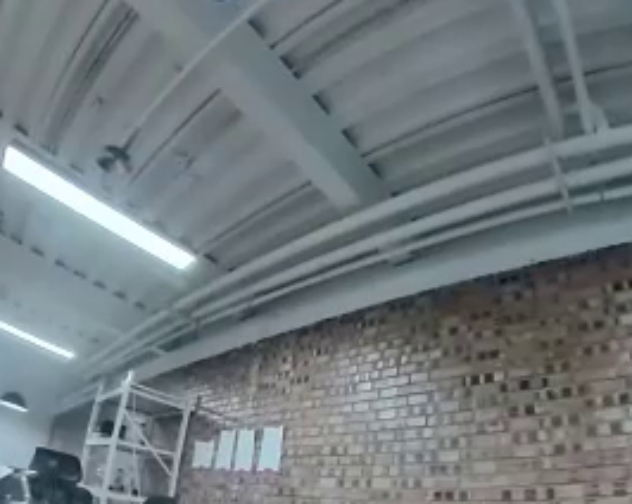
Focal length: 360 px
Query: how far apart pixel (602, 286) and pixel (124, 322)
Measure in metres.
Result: The actual distance between pixel (602, 286) and pixel (124, 322) is close to 4.512 metres.
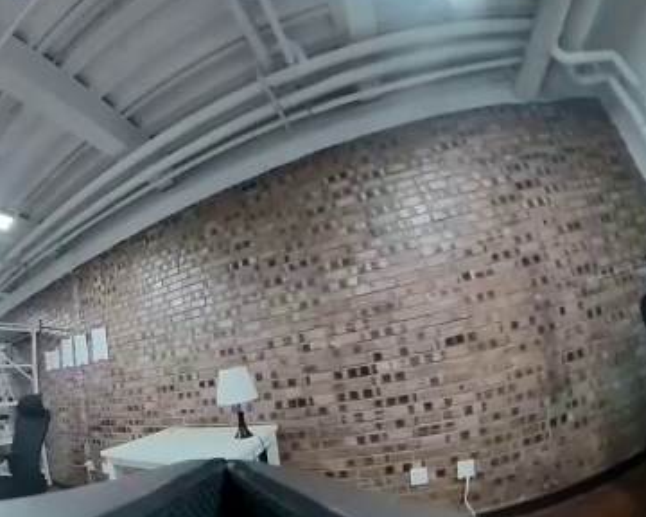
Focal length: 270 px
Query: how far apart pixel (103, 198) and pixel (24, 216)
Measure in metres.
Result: The actual distance between pixel (103, 198) and pixel (24, 216) is close to 1.289 metres.
